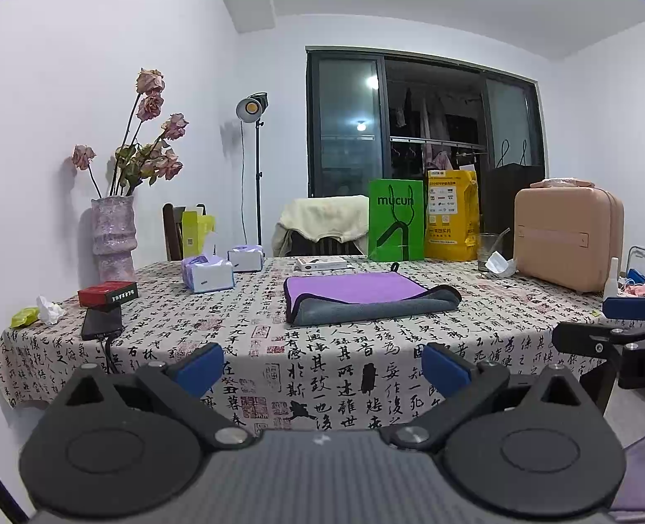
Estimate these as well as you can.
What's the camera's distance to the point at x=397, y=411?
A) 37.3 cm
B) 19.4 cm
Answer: A) 37.3 cm
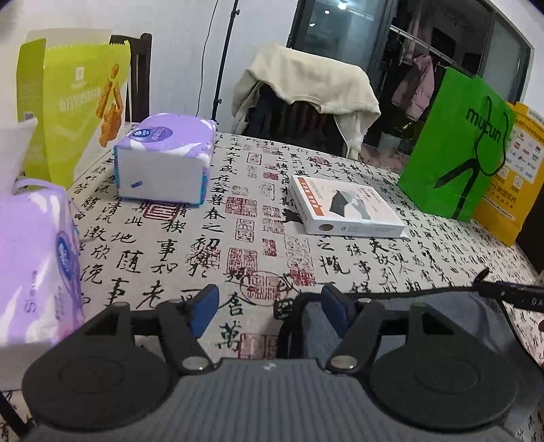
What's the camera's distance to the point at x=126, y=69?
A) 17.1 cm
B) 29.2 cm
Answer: B) 29.2 cm
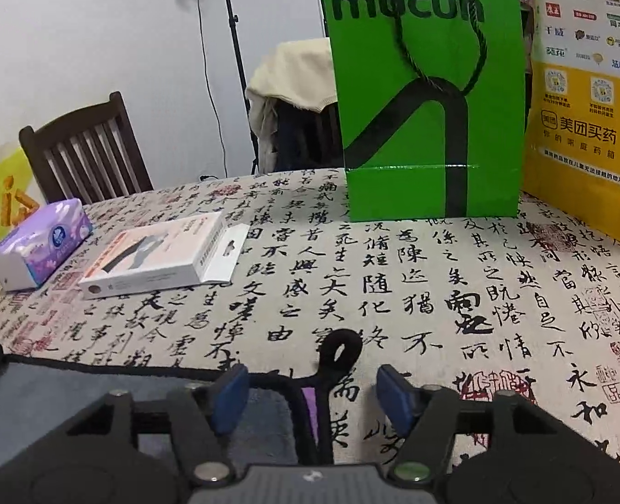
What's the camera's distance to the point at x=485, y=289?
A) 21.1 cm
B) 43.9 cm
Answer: A) 21.1 cm
